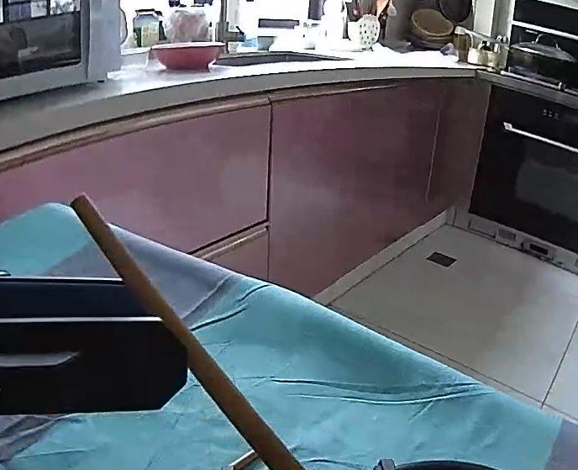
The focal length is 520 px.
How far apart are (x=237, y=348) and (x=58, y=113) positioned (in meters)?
0.588

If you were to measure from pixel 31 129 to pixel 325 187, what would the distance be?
0.901 meters

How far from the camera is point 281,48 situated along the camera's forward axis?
1.849m

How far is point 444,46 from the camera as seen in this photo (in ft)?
8.233

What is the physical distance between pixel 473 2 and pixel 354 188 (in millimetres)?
1634

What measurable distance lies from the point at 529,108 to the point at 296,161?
4.349ft

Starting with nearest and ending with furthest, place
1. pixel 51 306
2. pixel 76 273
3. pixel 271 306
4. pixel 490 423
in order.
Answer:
pixel 51 306 < pixel 490 423 < pixel 271 306 < pixel 76 273

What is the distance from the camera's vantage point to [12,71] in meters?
0.807

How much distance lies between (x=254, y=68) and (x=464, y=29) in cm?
181.0

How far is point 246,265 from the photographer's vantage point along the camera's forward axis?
1.254 m

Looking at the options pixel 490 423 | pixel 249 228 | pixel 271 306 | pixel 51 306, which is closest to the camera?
pixel 51 306

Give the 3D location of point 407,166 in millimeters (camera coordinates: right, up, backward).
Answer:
(446, 273, -1926)

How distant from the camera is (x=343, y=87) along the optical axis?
139.3 centimetres

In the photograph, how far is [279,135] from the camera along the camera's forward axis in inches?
47.99

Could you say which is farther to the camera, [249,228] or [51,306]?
[249,228]

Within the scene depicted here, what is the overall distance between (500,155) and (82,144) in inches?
75.69

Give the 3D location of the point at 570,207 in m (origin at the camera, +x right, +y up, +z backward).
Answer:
(1.234, 0.179, -2.058)

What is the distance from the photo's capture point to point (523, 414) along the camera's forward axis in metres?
0.273

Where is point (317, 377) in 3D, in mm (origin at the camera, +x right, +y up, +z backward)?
(18, -89, -315)

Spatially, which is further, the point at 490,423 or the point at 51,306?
the point at 490,423

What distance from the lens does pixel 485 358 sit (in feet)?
4.946

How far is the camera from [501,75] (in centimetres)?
210.2

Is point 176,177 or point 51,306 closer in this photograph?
point 51,306
